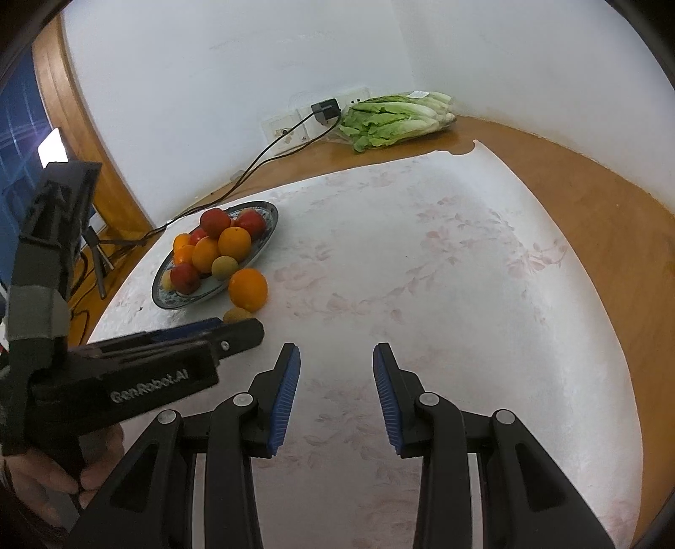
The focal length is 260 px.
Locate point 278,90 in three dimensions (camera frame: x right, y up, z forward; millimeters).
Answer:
(-128, 422, 440)

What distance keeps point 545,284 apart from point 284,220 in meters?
0.265

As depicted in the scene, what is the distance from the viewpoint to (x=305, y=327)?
0.179 meters

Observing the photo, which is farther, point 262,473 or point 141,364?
point 262,473

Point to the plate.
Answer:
(270, 220)

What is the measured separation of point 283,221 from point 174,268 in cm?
13.4

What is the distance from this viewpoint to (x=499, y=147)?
0.304m

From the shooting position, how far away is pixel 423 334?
146 millimetres

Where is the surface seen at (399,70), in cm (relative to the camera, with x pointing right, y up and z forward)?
(16.0, 54.6, 48.6)

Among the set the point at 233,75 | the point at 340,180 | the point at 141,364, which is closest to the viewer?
the point at 141,364

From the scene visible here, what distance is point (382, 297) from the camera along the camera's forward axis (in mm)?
175

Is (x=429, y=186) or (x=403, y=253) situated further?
(x=429, y=186)

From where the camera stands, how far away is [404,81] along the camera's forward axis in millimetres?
509

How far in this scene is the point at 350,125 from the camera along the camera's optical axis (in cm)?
41.3

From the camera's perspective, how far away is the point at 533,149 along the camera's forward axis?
28.1 centimetres

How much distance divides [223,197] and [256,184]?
70 mm

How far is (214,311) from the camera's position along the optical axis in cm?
21.8

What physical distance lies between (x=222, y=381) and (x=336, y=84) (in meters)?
0.619
